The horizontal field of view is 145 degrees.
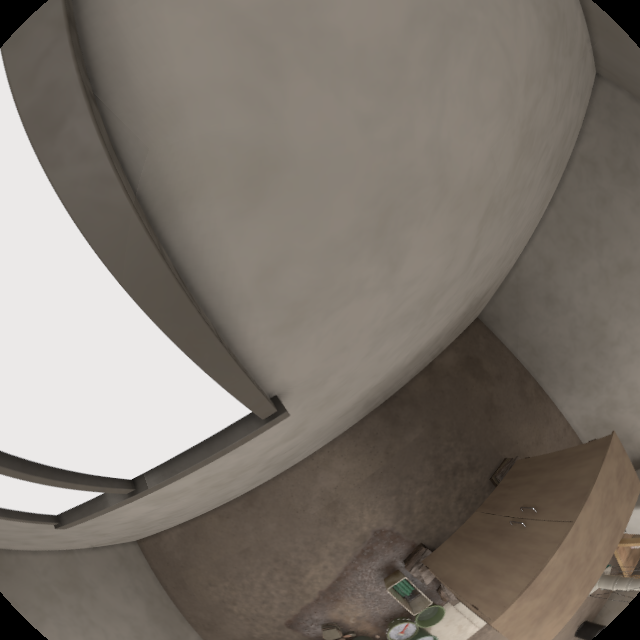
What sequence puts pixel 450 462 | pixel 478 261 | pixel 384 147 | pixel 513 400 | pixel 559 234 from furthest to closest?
1. pixel 513 400
2. pixel 450 462
3. pixel 559 234
4. pixel 478 261
5. pixel 384 147

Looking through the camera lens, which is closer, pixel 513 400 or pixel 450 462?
pixel 450 462

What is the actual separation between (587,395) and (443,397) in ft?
4.999

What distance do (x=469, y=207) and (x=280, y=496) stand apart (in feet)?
6.528

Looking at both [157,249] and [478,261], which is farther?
[478,261]

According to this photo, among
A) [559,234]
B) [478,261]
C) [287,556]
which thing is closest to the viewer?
[478,261]

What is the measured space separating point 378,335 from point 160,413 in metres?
0.452

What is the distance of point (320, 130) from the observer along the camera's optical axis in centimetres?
14.8

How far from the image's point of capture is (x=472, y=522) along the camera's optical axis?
1.076 meters

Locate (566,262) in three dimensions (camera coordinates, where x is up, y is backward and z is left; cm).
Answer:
(42.2, -119.3, -181.0)

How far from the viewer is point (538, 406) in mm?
1721

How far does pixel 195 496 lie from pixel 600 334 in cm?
276.4

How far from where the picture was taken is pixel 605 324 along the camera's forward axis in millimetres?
1017

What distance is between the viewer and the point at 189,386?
0.855ft

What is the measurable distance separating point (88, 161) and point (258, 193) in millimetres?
118

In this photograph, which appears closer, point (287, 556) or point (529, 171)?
point (529, 171)

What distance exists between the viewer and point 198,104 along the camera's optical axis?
0.092m

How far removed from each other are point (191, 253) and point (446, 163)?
1.021ft

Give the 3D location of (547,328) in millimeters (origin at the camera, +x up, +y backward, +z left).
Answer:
(-74, -1573, -1979)

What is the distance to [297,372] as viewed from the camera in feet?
1.411

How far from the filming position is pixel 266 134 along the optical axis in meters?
0.131

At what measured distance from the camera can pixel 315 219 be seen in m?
0.213

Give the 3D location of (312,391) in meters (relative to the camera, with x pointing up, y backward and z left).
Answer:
(-0.163, -0.561, 0.017)
